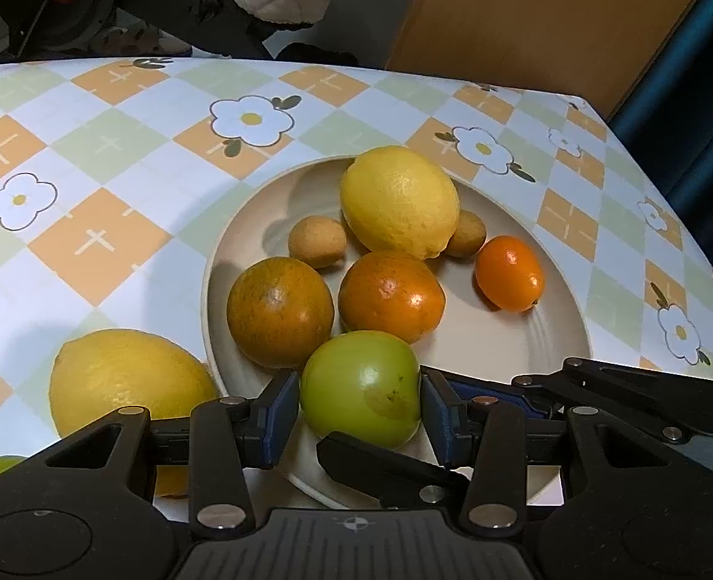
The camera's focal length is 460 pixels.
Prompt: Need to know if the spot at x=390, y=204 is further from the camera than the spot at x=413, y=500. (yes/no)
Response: yes

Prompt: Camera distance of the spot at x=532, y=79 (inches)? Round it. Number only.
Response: 21

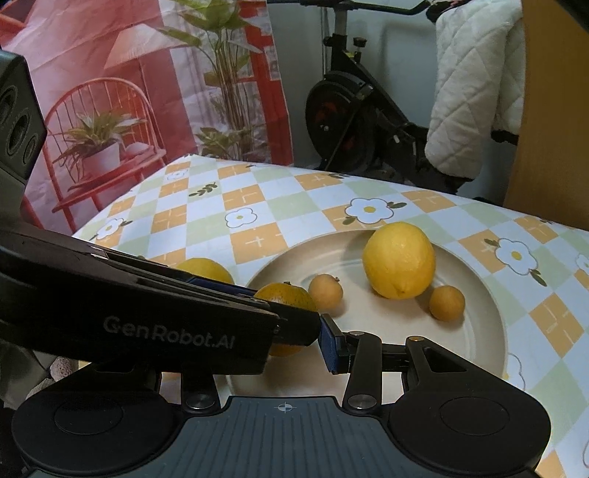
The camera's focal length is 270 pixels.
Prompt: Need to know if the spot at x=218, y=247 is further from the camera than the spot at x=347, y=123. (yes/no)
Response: no

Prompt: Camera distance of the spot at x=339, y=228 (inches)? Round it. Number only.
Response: 11

